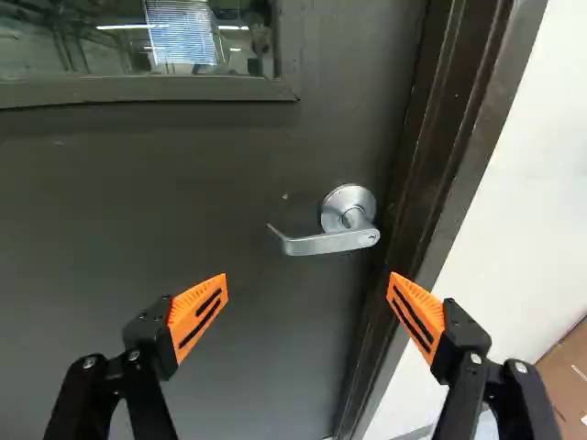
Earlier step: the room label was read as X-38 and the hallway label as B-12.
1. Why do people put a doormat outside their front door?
People use a doormat to wipe dirt and water off their shoes before going inside.
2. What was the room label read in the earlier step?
The room label was X-38.
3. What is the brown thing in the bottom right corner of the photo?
It looks like part of a cardboard box.
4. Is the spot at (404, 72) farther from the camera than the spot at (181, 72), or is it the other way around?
spot at (404, 72)
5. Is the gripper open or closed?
It is open.
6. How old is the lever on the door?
Can't tell from the photo.
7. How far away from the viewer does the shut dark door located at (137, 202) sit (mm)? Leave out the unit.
250
